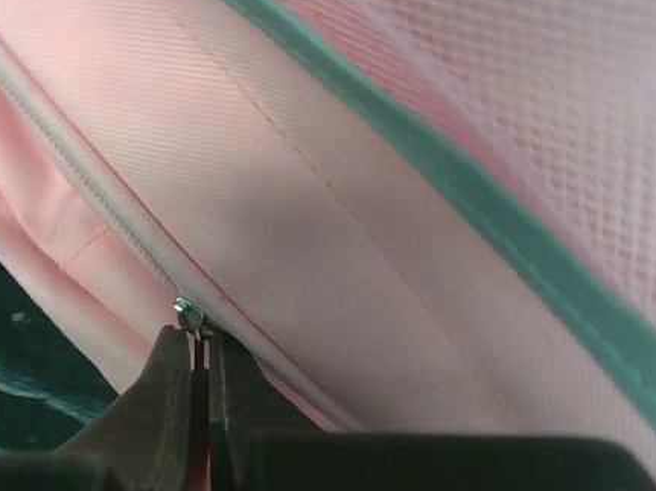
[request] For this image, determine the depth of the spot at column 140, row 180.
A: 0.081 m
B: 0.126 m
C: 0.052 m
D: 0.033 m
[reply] B
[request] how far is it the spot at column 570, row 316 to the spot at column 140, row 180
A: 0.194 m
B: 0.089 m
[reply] B
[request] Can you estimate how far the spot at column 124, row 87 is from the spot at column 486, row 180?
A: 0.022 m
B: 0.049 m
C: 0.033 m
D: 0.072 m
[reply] D
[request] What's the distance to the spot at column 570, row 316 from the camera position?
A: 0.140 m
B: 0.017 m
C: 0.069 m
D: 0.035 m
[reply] A
